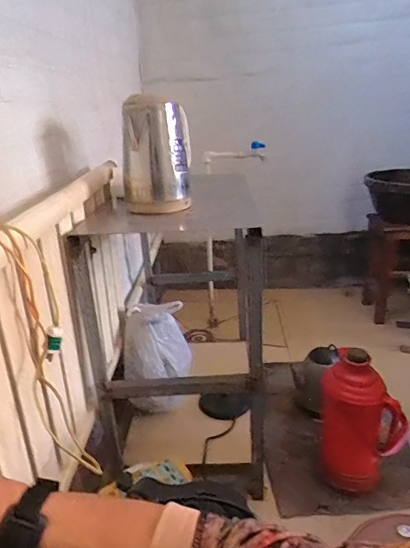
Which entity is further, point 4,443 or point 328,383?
point 328,383

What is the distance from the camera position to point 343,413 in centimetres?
103.1

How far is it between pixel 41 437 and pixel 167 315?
0.576 m

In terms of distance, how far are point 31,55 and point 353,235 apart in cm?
164.4

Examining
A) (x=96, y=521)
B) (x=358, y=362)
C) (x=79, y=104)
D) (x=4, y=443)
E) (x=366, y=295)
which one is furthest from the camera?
(x=366, y=295)

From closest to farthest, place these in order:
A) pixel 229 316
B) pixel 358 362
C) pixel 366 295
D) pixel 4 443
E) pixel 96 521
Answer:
pixel 96 521, pixel 4 443, pixel 358 362, pixel 229 316, pixel 366 295

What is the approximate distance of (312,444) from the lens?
126.9cm

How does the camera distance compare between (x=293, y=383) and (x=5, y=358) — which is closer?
(x=5, y=358)

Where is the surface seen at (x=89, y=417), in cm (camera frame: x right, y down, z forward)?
(-26.1, 32.4, 94.7)

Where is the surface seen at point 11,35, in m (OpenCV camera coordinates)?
(-0.359, -0.441, 0.774)

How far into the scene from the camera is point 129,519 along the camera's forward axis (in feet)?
1.151

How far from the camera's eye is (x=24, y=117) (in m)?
0.828

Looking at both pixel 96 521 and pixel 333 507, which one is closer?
pixel 96 521

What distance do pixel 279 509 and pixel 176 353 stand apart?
493mm

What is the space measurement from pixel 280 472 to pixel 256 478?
3.16 inches

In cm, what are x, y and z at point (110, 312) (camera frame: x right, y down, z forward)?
(-25.9, 10.6, 115.0)

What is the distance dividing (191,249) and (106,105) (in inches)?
36.31

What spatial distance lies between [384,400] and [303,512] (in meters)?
0.364

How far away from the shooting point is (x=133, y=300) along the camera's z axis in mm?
1607

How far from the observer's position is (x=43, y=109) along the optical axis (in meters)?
0.922

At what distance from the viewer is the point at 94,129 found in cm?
127.8

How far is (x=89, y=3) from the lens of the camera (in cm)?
127.3

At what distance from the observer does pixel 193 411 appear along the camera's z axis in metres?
1.252
